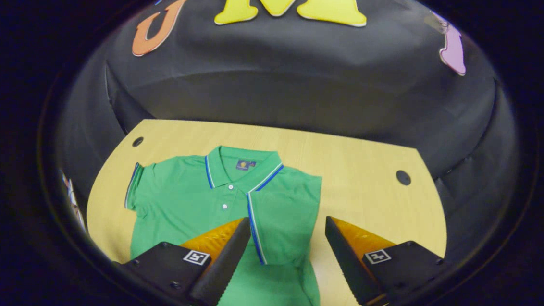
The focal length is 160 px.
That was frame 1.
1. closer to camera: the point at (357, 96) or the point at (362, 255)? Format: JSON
{"estimate": "point at (362, 255)"}
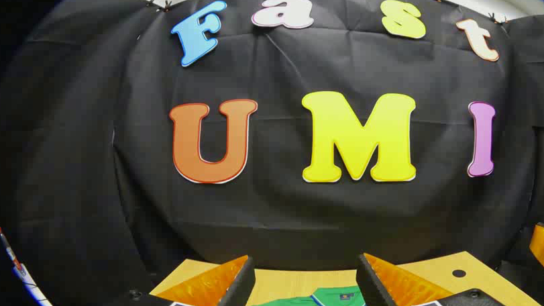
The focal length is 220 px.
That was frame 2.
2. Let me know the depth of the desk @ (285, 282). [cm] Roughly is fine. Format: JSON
{"estimate_cm": 52}
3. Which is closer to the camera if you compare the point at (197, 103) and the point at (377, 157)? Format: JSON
{"estimate": "point at (377, 157)"}
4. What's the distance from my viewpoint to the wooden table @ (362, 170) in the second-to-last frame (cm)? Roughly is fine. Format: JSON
{"estimate_cm": 32}
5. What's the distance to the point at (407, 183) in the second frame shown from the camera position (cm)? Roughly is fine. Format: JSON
{"estimate_cm": 53}
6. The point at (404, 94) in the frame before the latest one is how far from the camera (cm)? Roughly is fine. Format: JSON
{"estimate_cm": 26}
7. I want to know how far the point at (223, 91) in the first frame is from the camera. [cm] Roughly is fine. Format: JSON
{"estimate_cm": 37}
